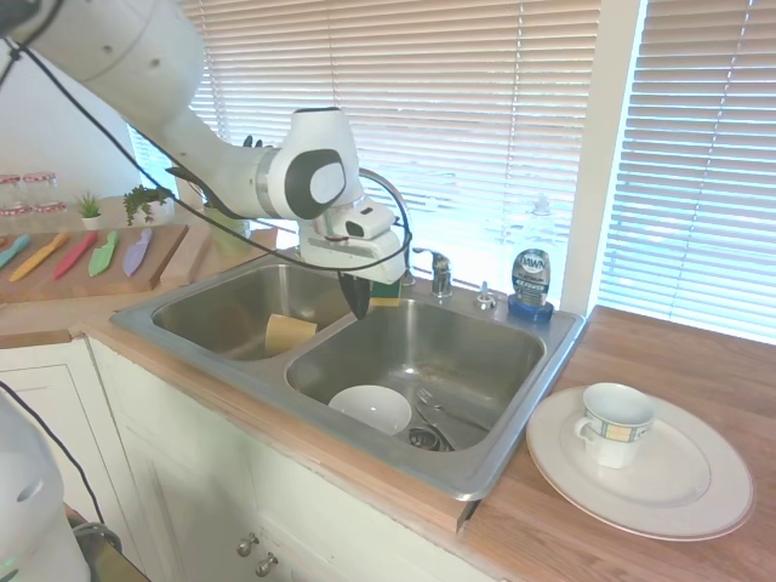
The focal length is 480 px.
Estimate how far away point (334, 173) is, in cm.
61.1
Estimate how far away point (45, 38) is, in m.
0.356
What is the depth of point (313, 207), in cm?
59.6
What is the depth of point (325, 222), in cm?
69.3
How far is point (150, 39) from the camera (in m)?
0.383
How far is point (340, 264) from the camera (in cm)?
76.3
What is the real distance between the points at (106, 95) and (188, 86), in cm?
6.8
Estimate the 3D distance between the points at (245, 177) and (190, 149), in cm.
6.9
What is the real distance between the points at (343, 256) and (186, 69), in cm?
37.3
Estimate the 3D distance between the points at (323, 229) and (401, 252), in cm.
12.1
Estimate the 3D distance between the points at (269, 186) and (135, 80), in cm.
20.3
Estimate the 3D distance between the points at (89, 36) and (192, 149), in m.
0.207
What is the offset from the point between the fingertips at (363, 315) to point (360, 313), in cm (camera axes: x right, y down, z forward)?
-0.3, -0.5, -2.0
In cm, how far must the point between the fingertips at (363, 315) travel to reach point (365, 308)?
2.2
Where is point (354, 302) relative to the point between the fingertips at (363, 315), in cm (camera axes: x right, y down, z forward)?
-1.3, -2.4, -2.3
